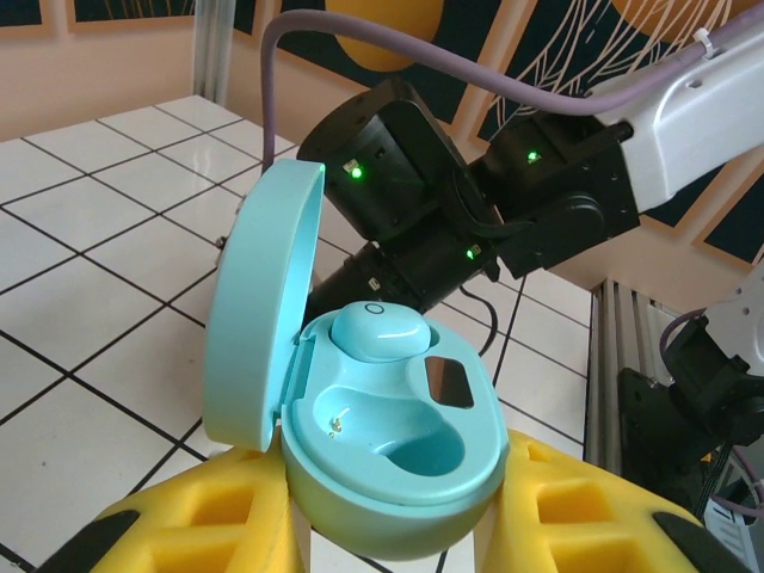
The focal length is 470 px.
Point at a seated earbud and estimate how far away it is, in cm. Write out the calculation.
Location: (380, 331)
Opposite edges: (331, 332), (430, 332)
Span in the image = 430 - 331 = 99 px
Actual span ≈ 2.0 cm
Depth = focal length · actual span / span in the image = 470 · 2.0 / 99 = 9.5 cm
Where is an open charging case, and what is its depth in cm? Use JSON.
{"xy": [394, 472], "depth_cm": 7.0}
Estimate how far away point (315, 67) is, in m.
0.737
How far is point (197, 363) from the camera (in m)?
0.387
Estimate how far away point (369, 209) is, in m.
0.244
